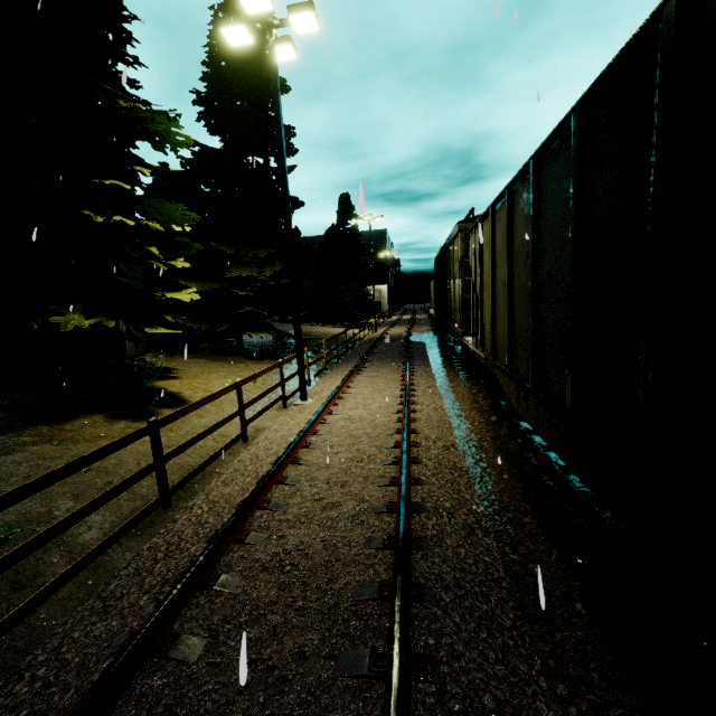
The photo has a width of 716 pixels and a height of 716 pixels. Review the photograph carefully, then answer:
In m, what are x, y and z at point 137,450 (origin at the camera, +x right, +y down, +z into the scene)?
(-3.98, 1.66, 6.45)

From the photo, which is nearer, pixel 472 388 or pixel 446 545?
pixel 446 545

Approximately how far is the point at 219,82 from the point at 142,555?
59.4ft

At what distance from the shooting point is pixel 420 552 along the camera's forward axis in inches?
154

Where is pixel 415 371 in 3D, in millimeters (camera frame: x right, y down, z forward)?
(2165, 526, 13453)

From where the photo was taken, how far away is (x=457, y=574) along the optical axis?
361 centimetres

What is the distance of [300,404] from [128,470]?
504 cm

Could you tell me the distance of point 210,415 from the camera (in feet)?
29.0

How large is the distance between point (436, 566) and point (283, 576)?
159cm

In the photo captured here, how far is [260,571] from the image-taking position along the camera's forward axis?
381 cm

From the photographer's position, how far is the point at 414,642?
289cm

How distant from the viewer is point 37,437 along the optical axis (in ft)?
21.0

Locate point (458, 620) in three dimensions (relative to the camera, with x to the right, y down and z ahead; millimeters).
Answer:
(863, 2260, 3084)

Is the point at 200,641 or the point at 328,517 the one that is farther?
the point at 328,517

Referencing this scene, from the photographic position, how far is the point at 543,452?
5.64 meters

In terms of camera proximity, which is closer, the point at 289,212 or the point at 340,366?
the point at 289,212

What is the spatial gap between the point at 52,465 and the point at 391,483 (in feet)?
17.2

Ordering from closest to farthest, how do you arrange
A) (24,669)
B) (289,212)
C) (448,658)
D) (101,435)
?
1. (448,658)
2. (24,669)
3. (101,435)
4. (289,212)

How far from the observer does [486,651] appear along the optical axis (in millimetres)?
2826

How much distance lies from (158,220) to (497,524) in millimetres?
10256

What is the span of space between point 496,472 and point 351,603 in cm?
323

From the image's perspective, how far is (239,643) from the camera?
3.00 metres

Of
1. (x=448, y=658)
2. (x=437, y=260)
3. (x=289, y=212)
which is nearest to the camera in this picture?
(x=448, y=658)
